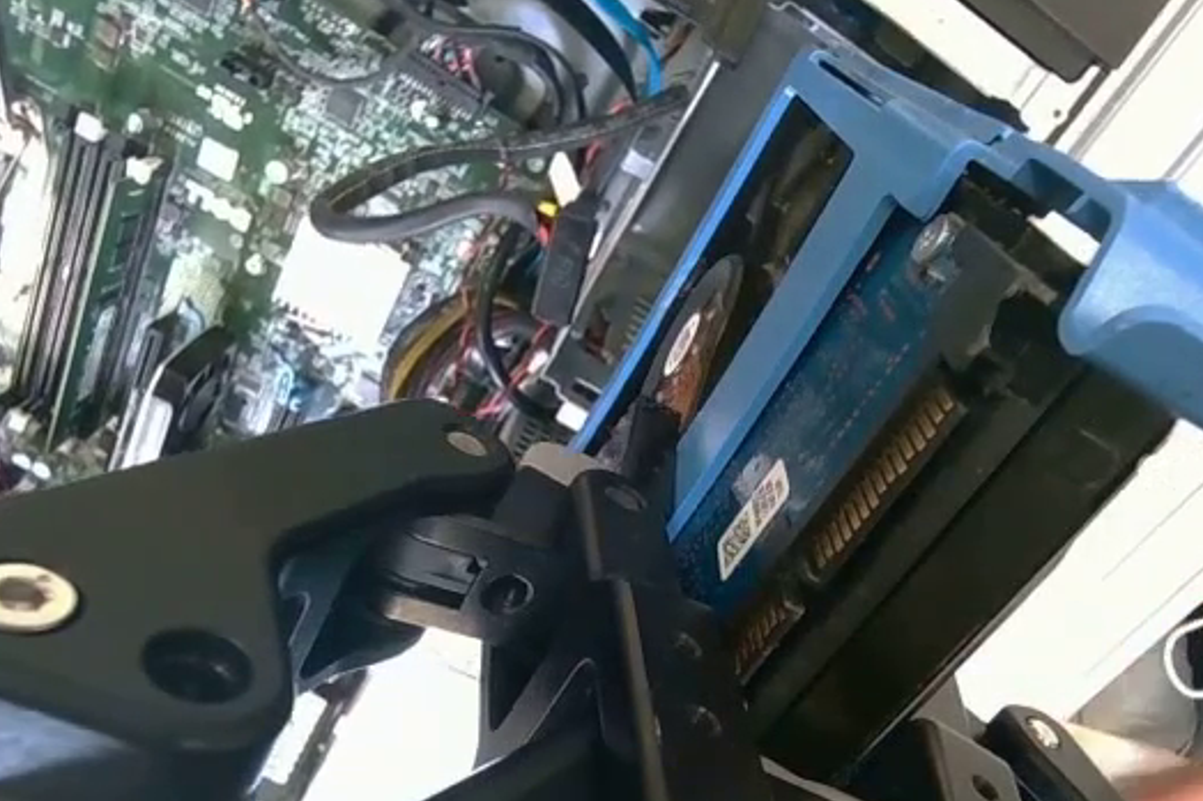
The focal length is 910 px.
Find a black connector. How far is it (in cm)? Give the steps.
Position in the image: (566, 261)
Edges: (549, 324), (583, 195)
Size in the image = sqrt((583 - 549)^2 + (324 - 195)^2) = 133 px
Physical size ≈ 2.5 cm
Depth = focal length * physical size / size in the image = 910 * 2.5 / 133 = 17.1 cm
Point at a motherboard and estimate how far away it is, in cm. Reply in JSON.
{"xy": [157, 125], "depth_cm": 35.3}
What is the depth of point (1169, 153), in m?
0.36
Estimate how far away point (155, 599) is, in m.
0.07
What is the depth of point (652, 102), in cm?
24.2
